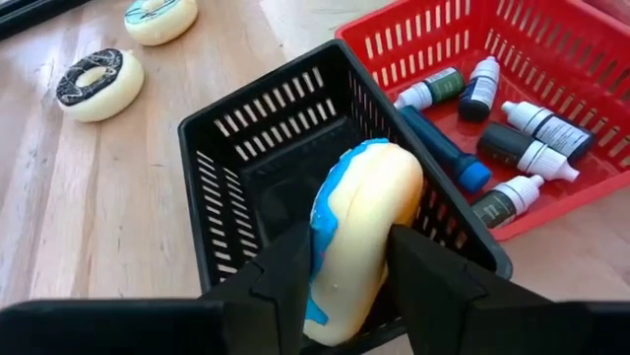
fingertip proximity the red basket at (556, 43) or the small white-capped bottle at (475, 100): The small white-capped bottle
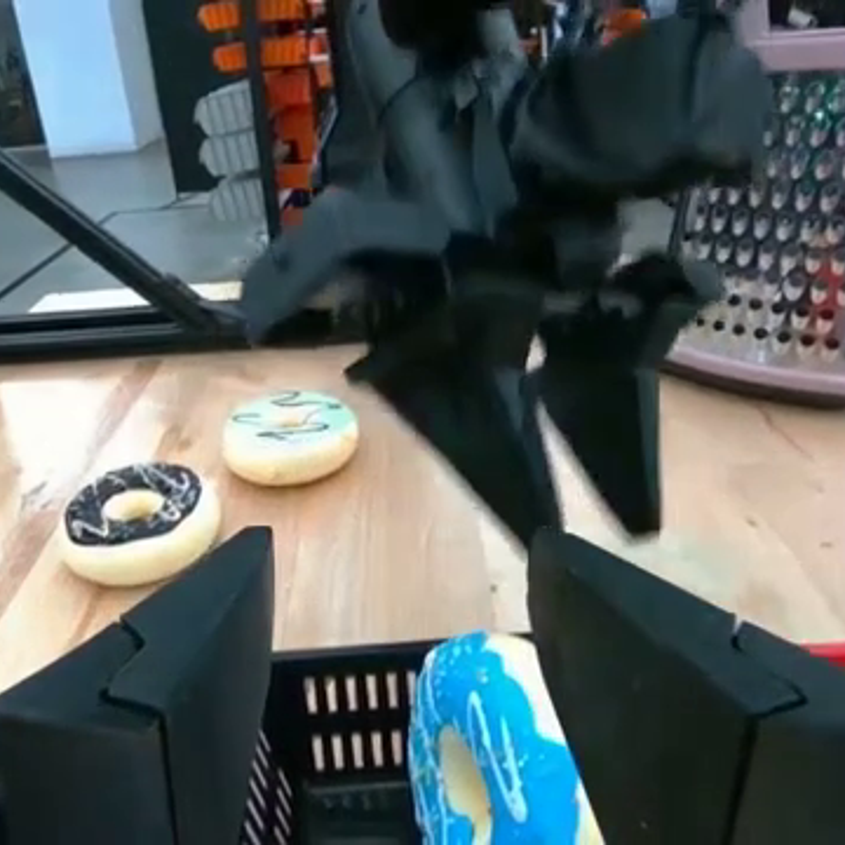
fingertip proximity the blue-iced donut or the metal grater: The blue-iced donut
